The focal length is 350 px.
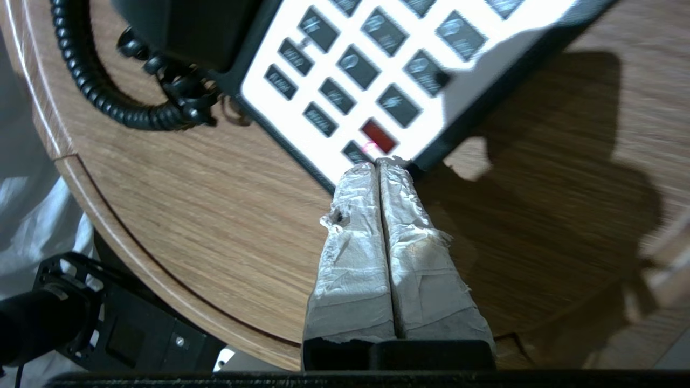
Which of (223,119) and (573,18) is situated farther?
(223,119)

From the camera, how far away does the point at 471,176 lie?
0.497 feet

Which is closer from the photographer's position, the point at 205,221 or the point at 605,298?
the point at 605,298

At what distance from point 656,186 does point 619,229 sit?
0.067 feet

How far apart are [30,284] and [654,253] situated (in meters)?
0.756

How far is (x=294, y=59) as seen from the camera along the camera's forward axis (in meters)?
0.129

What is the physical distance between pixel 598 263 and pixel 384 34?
4.95 inches

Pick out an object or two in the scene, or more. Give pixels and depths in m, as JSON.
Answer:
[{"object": "red key", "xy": [378, 136], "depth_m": 0.129}]

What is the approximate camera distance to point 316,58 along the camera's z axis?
4.93 inches

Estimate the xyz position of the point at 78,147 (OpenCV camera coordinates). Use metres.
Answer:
(-0.181, -0.031, 0.233)

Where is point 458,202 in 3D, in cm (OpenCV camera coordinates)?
(5.1, 0.4, 15.6)

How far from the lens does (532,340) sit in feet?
0.512

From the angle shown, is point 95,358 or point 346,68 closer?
point 346,68

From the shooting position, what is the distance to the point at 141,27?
0.113 meters

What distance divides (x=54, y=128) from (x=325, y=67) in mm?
217

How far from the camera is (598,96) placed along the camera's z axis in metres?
0.130

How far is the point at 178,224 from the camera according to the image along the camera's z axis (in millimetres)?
225

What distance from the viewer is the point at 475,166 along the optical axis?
0.493 feet
